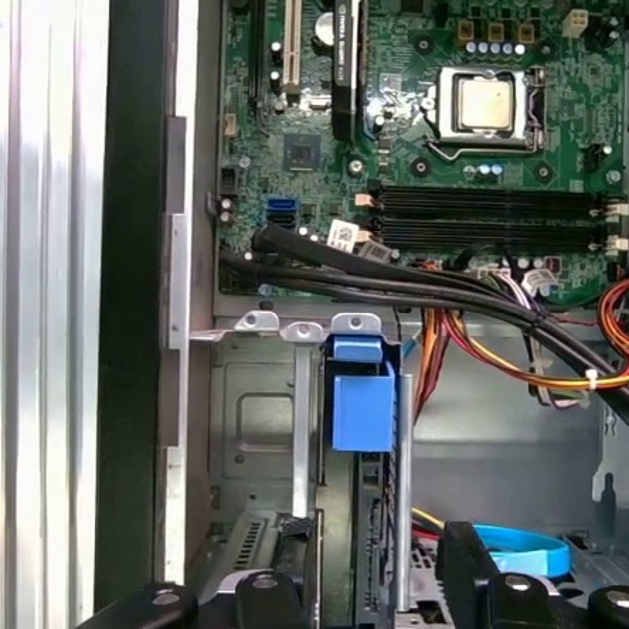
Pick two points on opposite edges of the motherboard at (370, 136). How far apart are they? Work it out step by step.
Physical size ≈ 24.6 cm
Edge pixels: (220, 135), (624, 138)
Apparent size = sqrt((624 - 220)^2 + (138 - 135)^2) = 404 px
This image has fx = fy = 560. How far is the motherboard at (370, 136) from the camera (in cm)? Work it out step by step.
Depth = focal length * physical size / apparent size = 560 * 24.6 / 404 = 34.1 cm
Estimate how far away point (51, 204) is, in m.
0.347
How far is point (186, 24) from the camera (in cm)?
18.4
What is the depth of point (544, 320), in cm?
27.5
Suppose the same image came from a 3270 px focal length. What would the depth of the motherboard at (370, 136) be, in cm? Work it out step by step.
Depth = focal length * physical size / apparent size = 3270 * 24.6 / 404 = 199.1 cm
